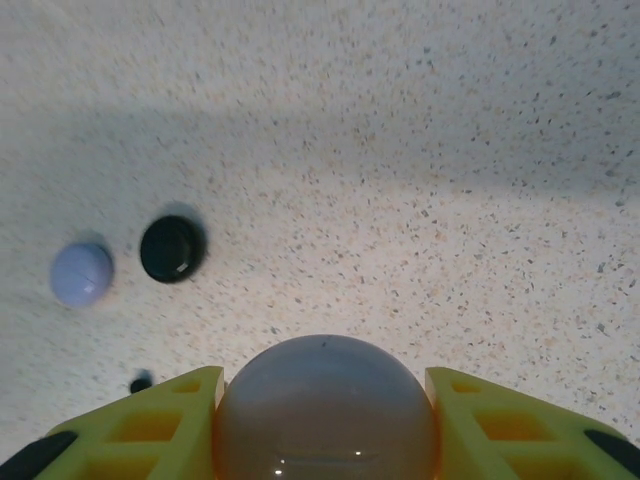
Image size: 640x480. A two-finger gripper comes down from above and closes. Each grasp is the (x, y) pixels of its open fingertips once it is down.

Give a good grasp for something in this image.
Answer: [[86, 319], [92, 231]]

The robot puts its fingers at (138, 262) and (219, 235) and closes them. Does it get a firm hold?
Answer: Yes

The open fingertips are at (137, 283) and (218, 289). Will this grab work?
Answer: No

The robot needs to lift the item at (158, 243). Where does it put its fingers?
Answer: [[171, 297], [184, 203]]

